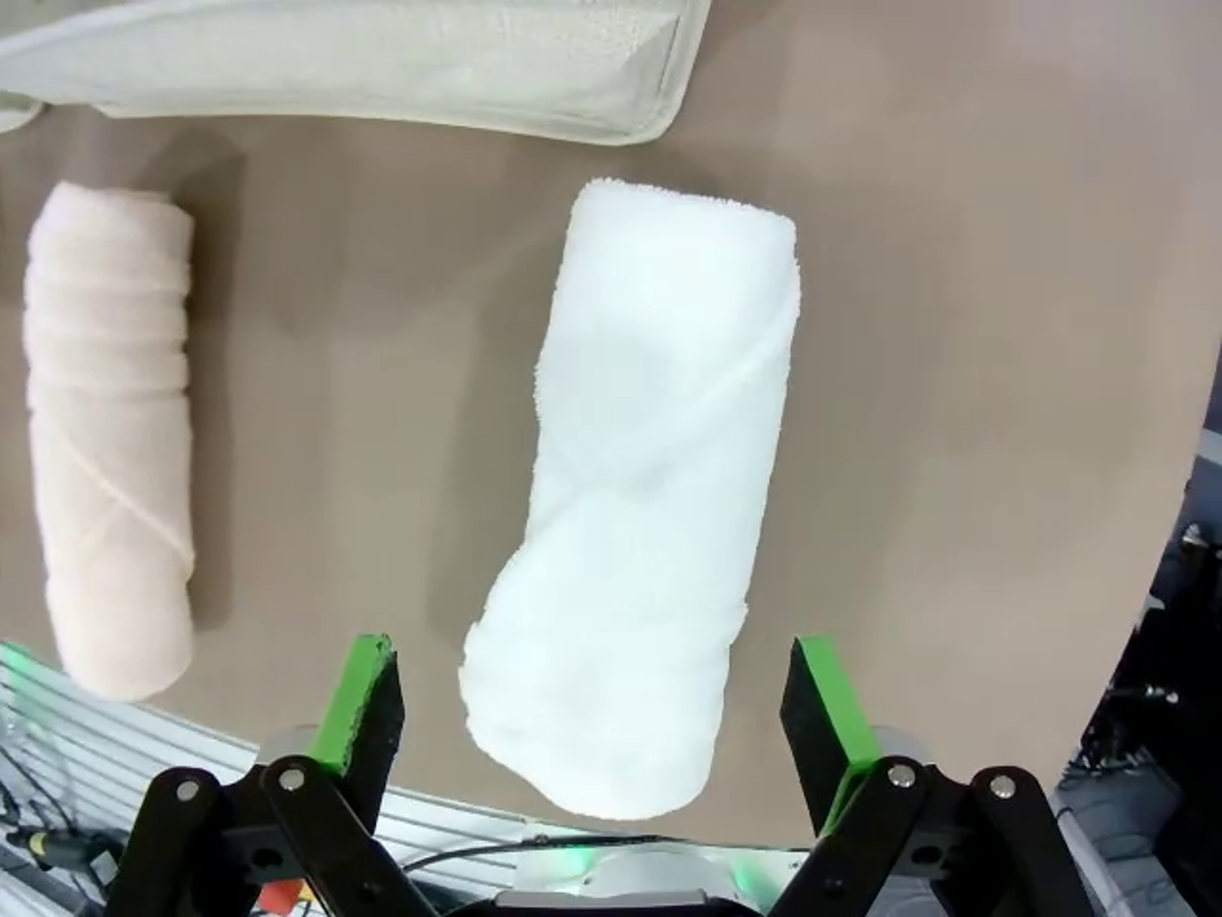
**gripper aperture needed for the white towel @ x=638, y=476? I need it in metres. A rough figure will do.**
0.07 metres

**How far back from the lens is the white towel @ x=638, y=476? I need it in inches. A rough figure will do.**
8 inches

